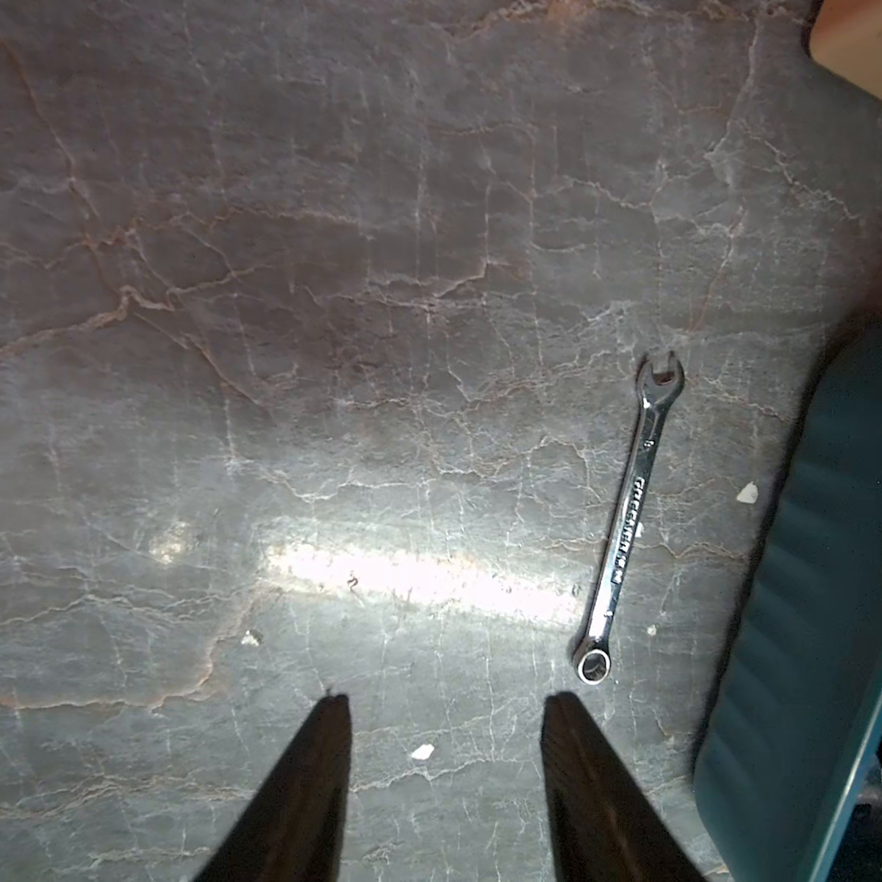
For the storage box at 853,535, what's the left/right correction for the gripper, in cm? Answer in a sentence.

I'd say 12.9 centimetres right.

